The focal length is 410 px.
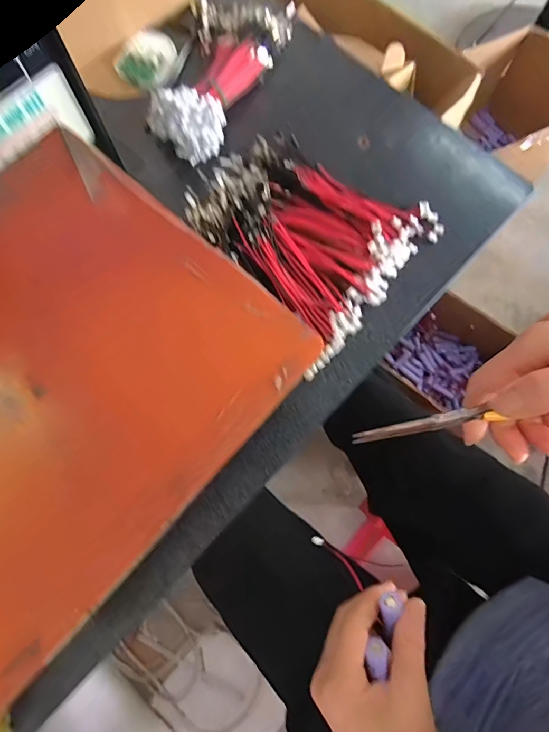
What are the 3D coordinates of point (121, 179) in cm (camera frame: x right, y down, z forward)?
(-8.2, -10.1, 22.1)

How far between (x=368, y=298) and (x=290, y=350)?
146mm

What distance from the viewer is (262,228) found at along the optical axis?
0.330m

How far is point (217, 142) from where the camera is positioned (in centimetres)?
35.2

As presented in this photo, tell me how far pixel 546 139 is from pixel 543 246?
30.8 centimetres

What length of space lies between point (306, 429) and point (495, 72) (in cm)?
147.4

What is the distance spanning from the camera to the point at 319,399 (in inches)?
12.32

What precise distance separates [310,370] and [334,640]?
0.186 metres

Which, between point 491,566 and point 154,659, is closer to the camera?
point 491,566

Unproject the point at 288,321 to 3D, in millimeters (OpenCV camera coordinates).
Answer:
(7, -22, 201)

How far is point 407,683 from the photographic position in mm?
252

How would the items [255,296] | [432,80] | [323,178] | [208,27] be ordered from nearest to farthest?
1. [255,296]
2. [323,178]
3. [208,27]
4. [432,80]

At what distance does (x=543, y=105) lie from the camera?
3.813 ft

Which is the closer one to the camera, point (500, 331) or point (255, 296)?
point (255, 296)

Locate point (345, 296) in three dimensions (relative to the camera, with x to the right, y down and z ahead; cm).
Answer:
(5.6, -5.4, 32.1)

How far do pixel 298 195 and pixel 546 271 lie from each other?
117.6 cm

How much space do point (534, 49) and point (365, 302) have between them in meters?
1.311

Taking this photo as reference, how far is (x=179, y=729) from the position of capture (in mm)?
921

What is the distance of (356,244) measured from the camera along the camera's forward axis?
0.333m

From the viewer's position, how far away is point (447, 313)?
0.914 m

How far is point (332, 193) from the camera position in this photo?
0.351 metres

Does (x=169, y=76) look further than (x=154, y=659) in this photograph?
No

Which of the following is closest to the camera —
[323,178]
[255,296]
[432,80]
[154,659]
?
[255,296]
